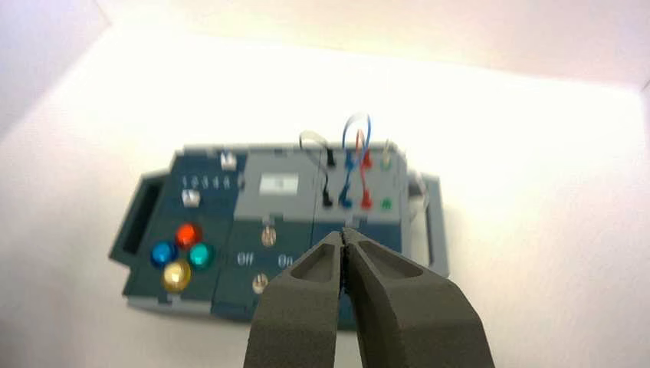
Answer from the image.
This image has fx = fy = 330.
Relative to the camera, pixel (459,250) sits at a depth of 42.6 centimeters.
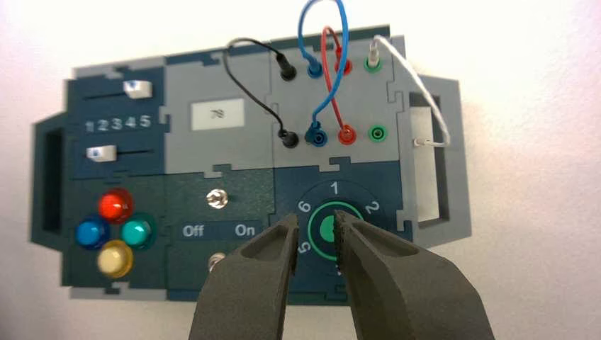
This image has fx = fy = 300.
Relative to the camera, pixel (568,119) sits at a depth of 28.8 centimeters.
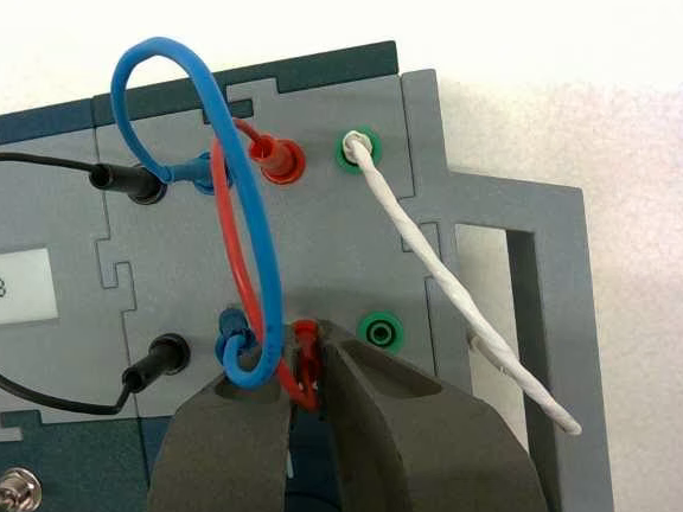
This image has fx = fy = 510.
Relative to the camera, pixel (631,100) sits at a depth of 23.8 centimeters.
